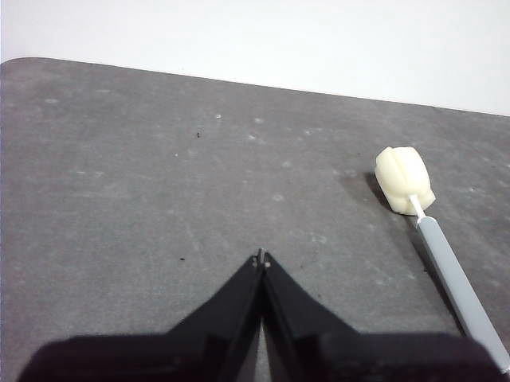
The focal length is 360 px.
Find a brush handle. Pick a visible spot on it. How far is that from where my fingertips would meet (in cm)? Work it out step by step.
Where the fingertips would meet: at (260, 264), depth ≈ 13.3 cm
Brush handle: at (472, 314), depth ≈ 27.3 cm
Forward = object depth - fingertip depth = 27.3 - 13.3 = 14.0 cm
Right of the fingertips ≈ 15.8 cm
Down from the fingertips ≈ 6.6 cm
Straight-line distance = √(forward² + right² + down²) = √(14.0² + 15.8² + 6.6²) = 22.1 cm
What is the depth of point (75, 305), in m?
0.241
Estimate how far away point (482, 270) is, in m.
0.345
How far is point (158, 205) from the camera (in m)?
0.346
